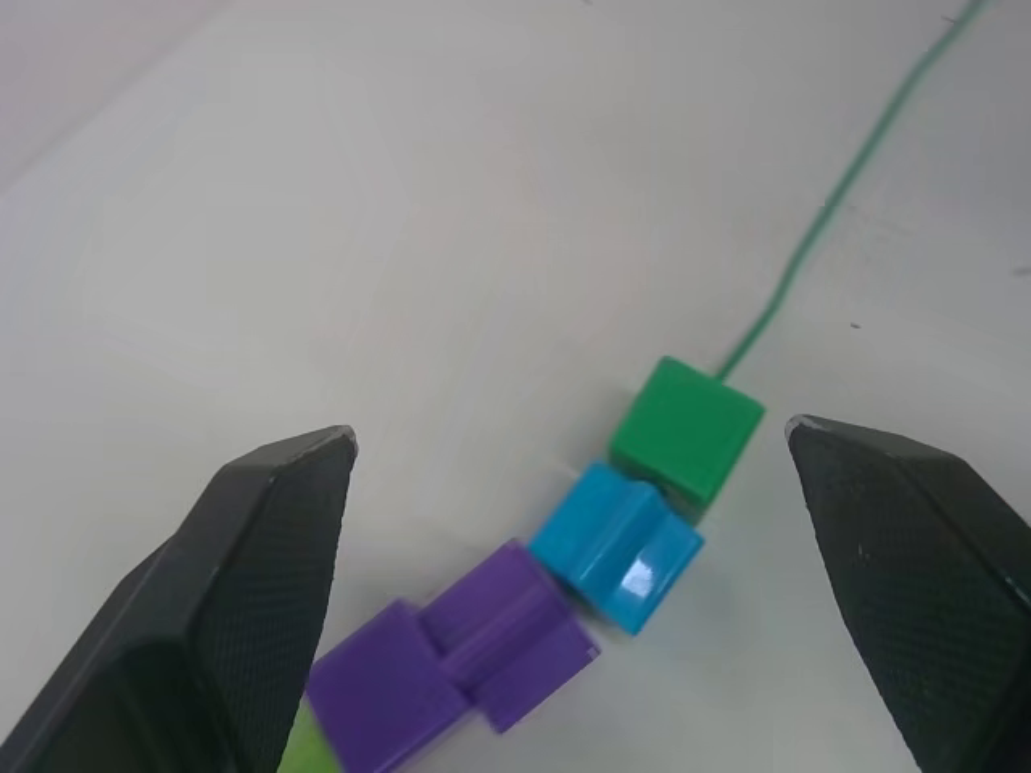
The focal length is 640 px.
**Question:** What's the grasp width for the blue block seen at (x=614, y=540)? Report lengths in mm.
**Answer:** My estimate is 32 mm.

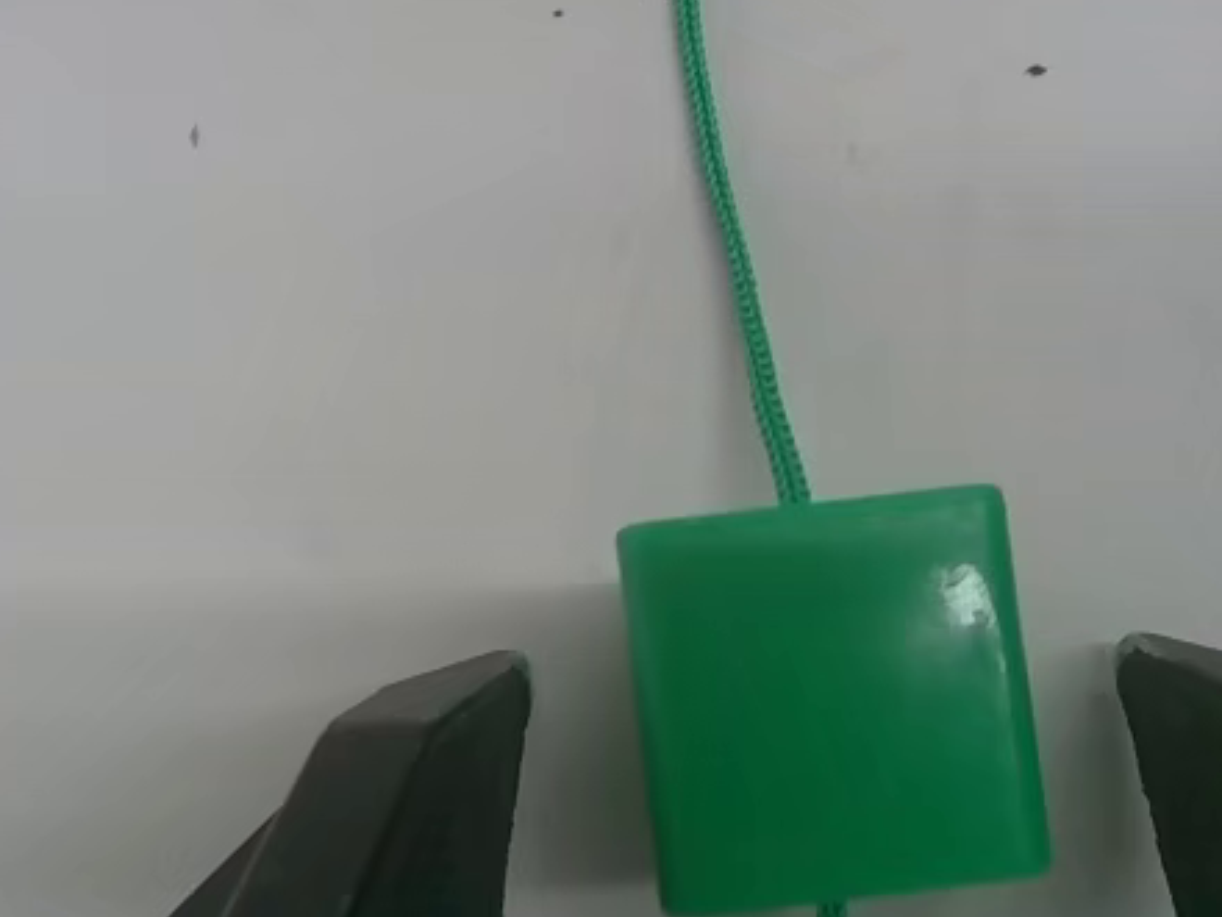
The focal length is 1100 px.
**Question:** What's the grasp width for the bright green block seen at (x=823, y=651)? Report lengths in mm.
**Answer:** My estimate is 29 mm.

